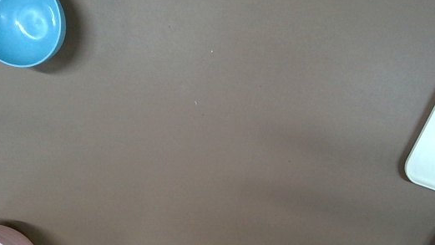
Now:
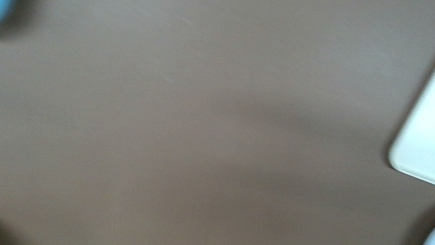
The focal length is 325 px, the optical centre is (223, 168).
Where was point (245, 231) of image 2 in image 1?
[267, 242]
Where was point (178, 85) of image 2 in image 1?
[204, 107]
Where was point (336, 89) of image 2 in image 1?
[350, 107]
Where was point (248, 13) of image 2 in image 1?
[267, 41]
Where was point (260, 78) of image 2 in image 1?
[279, 98]
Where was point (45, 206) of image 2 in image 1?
[84, 218]
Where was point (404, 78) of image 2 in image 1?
[415, 95]
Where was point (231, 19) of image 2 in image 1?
[252, 47]
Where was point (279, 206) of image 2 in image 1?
[299, 218]
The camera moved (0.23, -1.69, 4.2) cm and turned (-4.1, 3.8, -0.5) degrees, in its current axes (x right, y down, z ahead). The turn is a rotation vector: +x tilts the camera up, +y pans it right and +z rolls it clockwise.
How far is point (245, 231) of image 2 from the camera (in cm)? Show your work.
Match in image 1: (267, 242)
Lens distortion: small
Corrected for the turn = (267, 242) rotated by (4.1, -3.8, 0.5) degrees = (244, 218)
Shift in y = 218 - 231 = -13 px
Pixels from centre = 218 - 168 = 50 px
Depth = (focal length * move down - pixels from centre * move ahead) / shift = (325 * (-1.69) - 50 * 4.2) / (-13) = (-549.25 - 210) / (-13) = -759.25 / (-13) = 58.4 cm
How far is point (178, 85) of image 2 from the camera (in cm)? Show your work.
Match in image 1: (204, 107)
Lens distortion: small
Corrected for the turn = (204, 107) rotated by (4.1, -3.8, 0.5) degrees = (182, 82)
Shift in x = 182 - 178 = 4 px, too small to triangulate
Depth by eye ~ 48.6 cm
